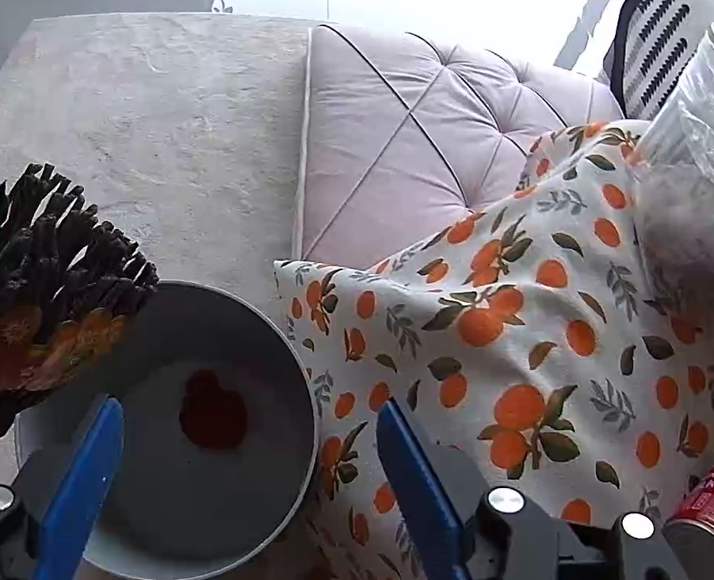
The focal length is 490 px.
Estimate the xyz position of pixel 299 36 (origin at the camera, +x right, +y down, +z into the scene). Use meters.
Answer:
(-0.098, -0.519, 0.904)

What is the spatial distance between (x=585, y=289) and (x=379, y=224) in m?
0.371

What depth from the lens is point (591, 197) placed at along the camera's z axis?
0.302m

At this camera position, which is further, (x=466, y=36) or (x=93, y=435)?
(x=466, y=36)

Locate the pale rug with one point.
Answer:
[131,113]

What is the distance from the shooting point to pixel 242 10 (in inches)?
38.51

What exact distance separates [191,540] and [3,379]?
43.3cm

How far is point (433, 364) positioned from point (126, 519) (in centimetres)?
40.3

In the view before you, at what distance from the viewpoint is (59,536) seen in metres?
0.067

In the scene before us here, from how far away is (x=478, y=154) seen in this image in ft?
2.326

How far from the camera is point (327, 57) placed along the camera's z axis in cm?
73.8

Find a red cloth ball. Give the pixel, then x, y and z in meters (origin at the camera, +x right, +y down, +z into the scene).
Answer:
(215, 410), at (-0.162, 0.143, 0.542)

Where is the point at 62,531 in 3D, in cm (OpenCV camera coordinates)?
(-5.1, 4.5, 6.9)

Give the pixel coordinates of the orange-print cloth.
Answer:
[528,343]

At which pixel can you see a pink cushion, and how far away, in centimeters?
(417, 129), 69.9 centimeters

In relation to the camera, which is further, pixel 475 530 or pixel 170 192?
pixel 170 192

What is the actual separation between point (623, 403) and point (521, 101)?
0.682 meters

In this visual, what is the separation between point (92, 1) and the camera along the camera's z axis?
0.927m

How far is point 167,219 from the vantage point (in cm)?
67.9

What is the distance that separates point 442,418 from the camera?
0.878 ft

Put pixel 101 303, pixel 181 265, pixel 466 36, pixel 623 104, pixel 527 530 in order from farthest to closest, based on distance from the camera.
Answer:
pixel 466 36, pixel 623 104, pixel 181 265, pixel 101 303, pixel 527 530

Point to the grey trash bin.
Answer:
(298,446)
